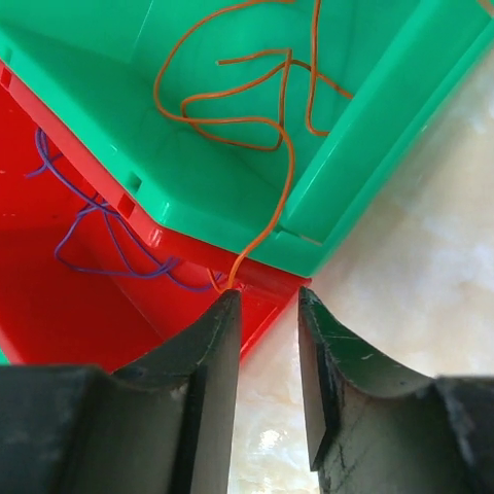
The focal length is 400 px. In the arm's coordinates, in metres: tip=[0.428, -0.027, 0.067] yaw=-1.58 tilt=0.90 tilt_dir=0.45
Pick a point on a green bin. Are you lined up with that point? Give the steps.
Green bin: pixel (90, 56)
Spot straight below the gripper: (289, 291)
Gap right in the picture ≈ -0.121 m
Gap up in the picture ≈ 0.117 m
Picture right, in the arm's axes = (cos(yaw), sin(yaw)) = (cos(-1.58), sin(-1.58)) = (-0.009, -1.000)
Picture up, in the arm's axes = (-sin(yaw), cos(yaw)) = (1.000, -0.009)
Move = gap right × picture right + gap up × picture up = -0.121 × (-0.009, -1.000) + 0.117 × (1.000, -0.009) = (0.118, 0.120) m
New position = tip + move = (0.428, -0.027) + (0.118, 0.120) = (0.546, 0.093) m
Length of the move = √(0.118² + 0.120²) = 0.168 m
Lined up (within 0.02 m)? 0.168 ≥ 0.02, so no
